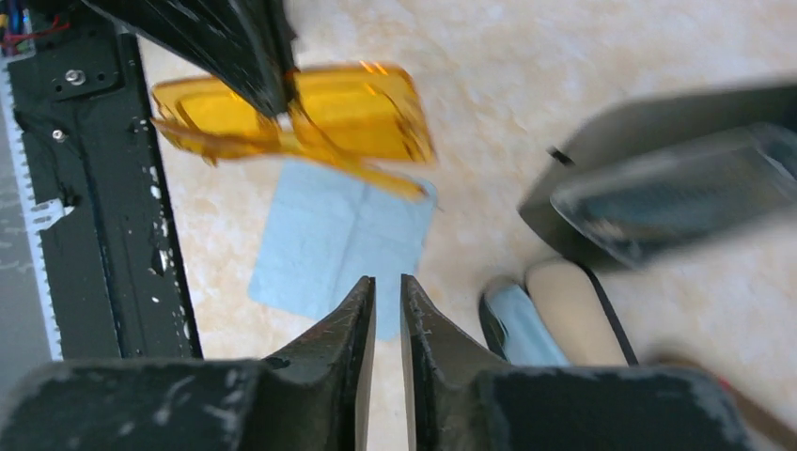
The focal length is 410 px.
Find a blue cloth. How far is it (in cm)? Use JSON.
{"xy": [344, 234], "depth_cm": 34.6}
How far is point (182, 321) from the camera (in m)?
0.354
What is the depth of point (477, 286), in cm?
33.7
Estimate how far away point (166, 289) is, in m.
0.356
